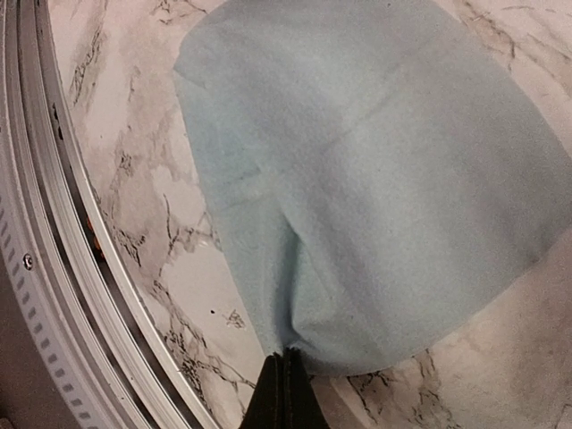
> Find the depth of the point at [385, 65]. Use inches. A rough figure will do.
3 inches
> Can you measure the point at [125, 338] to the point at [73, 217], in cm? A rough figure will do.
6 centimetres
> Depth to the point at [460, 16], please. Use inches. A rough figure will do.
3 inches
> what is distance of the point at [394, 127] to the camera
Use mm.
83 millimetres
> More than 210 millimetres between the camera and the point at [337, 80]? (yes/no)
no
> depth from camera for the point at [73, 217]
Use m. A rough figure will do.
0.13 metres
